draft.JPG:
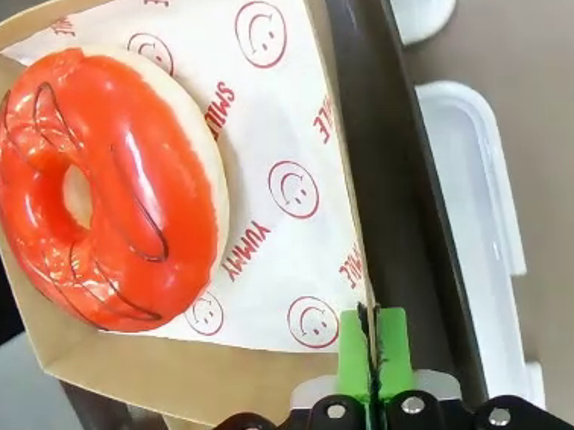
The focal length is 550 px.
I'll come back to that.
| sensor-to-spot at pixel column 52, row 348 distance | 0.202 m |
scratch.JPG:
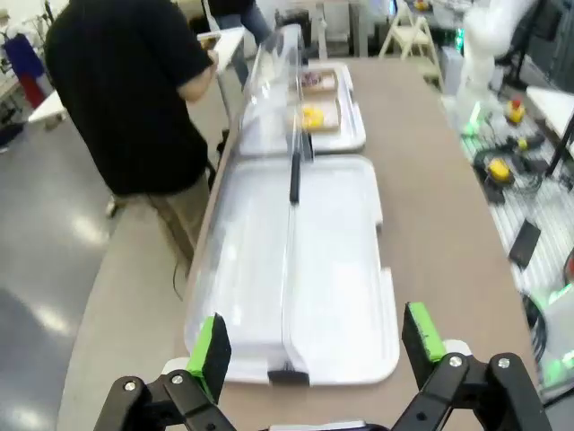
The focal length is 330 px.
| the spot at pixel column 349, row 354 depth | 0.441 m |
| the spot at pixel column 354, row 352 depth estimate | 0.442 m |
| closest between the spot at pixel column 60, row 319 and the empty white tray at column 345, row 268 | the empty white tray at column 345, row 268 |
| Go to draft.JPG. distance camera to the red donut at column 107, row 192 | 0.134 m |
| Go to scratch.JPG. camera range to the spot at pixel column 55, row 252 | 1.822 m |
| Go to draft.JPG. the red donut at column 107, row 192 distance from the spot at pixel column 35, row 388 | 2.462 m |
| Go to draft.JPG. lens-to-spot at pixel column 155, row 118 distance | 0.131 m |
